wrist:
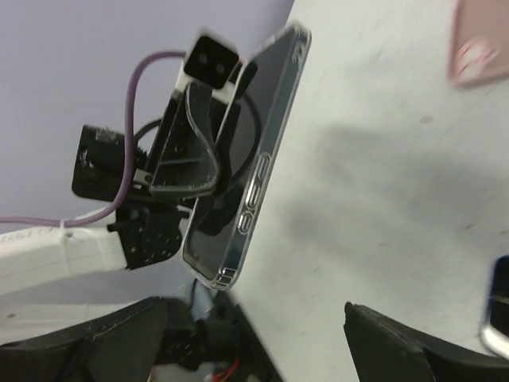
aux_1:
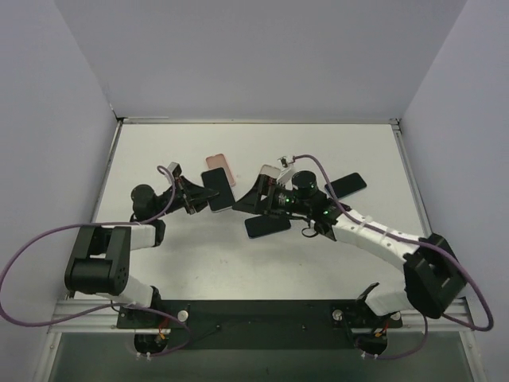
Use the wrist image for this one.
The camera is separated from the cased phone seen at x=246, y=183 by 15.0 cm.
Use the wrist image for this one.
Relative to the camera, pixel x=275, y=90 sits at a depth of 15.1 cm.
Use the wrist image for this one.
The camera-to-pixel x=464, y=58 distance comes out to 25.0 cm.
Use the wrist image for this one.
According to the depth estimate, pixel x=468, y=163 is 23.9 cm from the camera.
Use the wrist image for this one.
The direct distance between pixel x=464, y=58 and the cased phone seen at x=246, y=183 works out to 22.5 cm.
